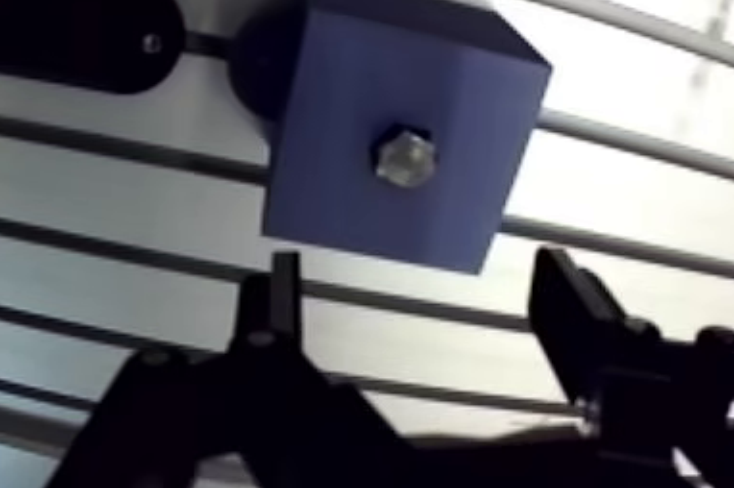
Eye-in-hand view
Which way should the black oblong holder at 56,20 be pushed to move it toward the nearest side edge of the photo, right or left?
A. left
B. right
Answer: A
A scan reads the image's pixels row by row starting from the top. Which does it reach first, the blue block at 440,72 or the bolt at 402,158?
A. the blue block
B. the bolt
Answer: A
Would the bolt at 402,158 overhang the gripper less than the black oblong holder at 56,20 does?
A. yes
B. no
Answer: A
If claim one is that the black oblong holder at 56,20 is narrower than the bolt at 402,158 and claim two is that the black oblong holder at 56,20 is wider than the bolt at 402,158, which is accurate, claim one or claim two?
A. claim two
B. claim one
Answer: A
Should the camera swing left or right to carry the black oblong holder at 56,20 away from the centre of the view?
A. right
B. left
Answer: A
